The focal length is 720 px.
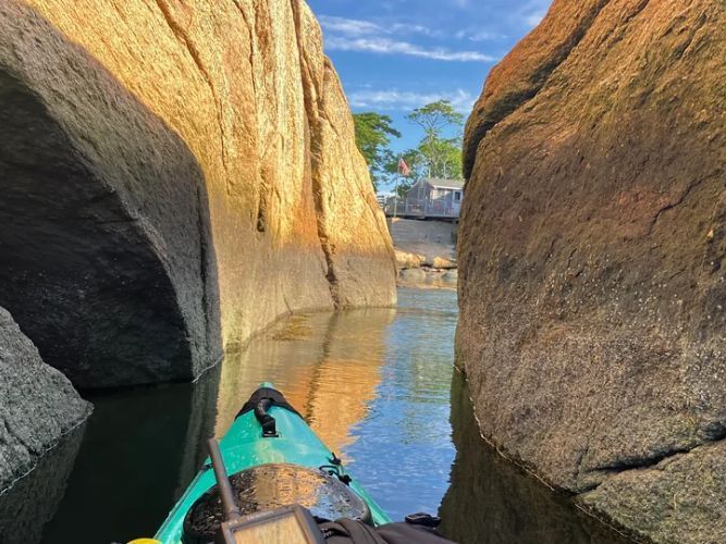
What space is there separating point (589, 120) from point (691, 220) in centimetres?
150

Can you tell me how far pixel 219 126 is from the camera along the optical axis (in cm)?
948

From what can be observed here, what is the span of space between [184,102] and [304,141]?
10571 millimetres

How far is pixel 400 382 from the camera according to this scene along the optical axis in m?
8.30

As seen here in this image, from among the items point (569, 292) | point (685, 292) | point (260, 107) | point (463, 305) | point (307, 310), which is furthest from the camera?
point (307, 310)

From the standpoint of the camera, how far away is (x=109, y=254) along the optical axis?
6105 mm

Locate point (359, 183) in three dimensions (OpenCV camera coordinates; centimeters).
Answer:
(-12, -300, 2434)

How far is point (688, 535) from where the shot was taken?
330 centimetres

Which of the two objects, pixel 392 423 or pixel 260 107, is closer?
pixel 392 423

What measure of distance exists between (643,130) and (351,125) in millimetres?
21247

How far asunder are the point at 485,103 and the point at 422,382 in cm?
325

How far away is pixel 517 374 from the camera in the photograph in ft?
17.0

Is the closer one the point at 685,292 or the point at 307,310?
the point at 685,292

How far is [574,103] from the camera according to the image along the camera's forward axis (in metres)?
5.33

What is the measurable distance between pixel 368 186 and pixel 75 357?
19.4 meters

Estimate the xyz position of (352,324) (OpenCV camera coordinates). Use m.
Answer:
(-0.23, 1.09, 14.94)

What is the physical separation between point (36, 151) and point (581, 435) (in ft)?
13.8

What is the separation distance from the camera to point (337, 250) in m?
20.9

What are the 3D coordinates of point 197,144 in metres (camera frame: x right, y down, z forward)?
(-1.96, -1.51, 8.44)

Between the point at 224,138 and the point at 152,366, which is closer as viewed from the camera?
the point at 152,366

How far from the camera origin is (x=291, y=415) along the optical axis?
15.1ft

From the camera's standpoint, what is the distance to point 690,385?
345 cm

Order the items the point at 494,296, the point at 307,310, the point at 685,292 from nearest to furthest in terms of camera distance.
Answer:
the point at 685,292 → the point at 494,296 → the point at 307,310
